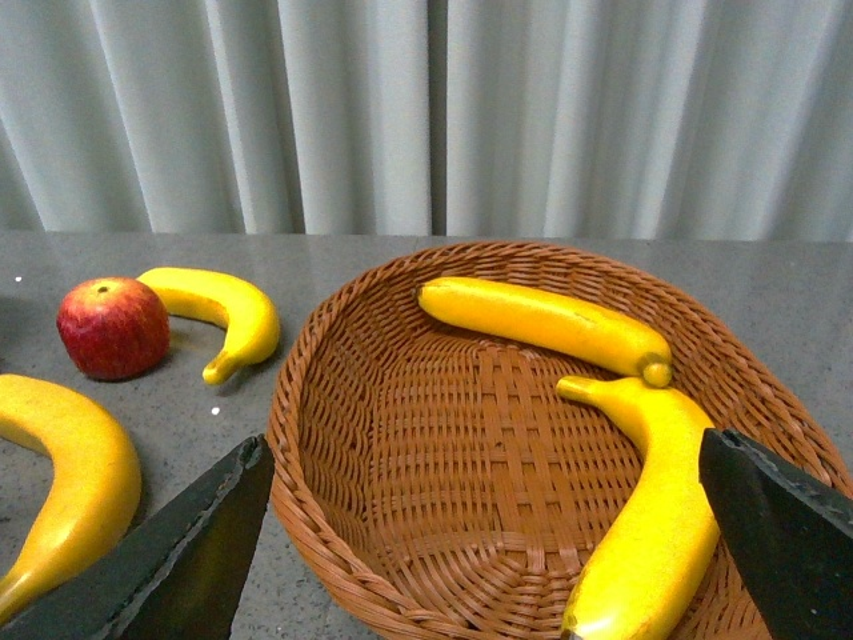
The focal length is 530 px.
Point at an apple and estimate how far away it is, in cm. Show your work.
Location: (111, 319)
Endpoints: (103, 277), (123, 378)
Size in the image = √((123 − 103)² + (378 − 277)²) = 103 px
Physical size ≈ 7.5 cm
Depth = focal length × physical size / size in the image = 530 × 7.5 / 103 = 38.6 cm
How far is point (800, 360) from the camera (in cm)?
40.0
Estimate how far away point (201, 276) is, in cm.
45.0
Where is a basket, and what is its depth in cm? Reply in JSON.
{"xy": [448, 494], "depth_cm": 27.7}
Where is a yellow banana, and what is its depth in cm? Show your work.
Location: (596, 334)
Endpoints: (424, 284), (671, 358)
Size in the image = √((671 − 424)² + (358 − 284)²) = 258 px
Physical size ≈ 17.8 cm
Depth = focal length × physical size / size in the image = 530 × 17.8 / 258 = 36.6 cm
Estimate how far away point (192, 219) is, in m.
0.645
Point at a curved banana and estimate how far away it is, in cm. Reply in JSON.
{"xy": [87, 512], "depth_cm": 23.8}
